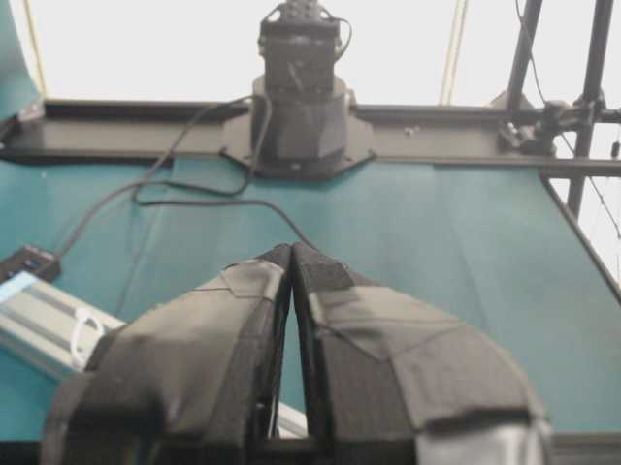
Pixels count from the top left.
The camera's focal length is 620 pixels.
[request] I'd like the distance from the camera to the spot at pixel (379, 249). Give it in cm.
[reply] 65 cm
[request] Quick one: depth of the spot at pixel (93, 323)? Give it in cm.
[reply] 51 cm
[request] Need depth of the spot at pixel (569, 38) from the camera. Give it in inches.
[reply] 42 in
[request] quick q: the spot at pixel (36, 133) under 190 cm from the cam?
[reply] yes
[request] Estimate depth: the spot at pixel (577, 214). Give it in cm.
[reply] 72 cm
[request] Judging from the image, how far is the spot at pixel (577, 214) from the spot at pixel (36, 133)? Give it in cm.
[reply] 71 cm
